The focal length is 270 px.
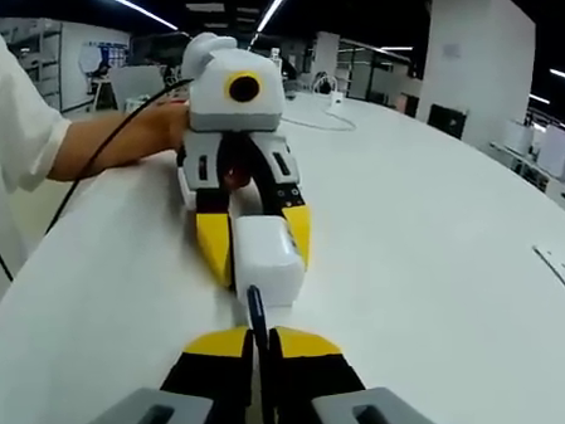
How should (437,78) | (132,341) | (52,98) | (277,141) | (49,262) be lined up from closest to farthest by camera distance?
(132,341) < (49,262) < (277,141) < (437,78) < (52,98)

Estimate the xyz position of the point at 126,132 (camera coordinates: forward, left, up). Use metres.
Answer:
(0.273, 0.188, 0.098)

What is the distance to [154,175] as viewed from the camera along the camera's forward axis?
0.957 ft

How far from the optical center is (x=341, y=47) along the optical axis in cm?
523.8

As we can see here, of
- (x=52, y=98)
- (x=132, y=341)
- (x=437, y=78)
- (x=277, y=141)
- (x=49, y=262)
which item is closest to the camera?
(x=132, y=341)

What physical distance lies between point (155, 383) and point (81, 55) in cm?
628.1

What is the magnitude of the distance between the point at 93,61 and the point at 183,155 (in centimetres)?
641.1

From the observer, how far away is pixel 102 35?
3.979 meters

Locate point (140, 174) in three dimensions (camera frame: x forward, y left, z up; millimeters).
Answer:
(291, 174, 47)

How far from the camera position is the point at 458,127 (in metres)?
2.118

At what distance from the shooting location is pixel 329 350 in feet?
0.282

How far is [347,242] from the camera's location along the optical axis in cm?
22.8

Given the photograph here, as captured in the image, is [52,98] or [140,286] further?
[52,98]

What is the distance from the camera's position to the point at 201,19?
4738mm

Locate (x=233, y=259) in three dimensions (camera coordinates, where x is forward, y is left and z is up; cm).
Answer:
(16.0, 3.0, -3.0)

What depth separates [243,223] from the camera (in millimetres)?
166

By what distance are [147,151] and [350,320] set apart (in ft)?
0.954

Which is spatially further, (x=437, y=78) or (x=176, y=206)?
(x=437, y=78)

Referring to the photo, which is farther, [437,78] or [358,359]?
[437,78]

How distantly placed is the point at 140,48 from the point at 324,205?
22.648 feet

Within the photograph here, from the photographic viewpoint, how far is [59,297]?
4.82 inches

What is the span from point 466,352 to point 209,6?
6.247 metres

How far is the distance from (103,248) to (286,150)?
0.561 ft
